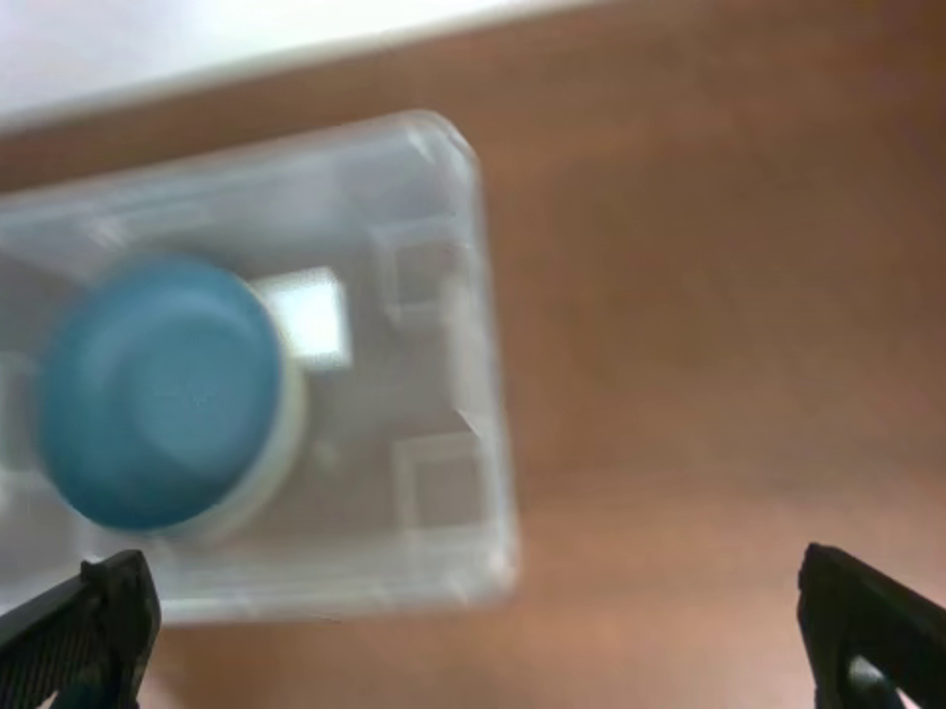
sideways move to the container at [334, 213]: 10.0 cm to the left
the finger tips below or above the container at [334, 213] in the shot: below
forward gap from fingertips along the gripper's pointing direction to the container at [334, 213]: 41.4 cm
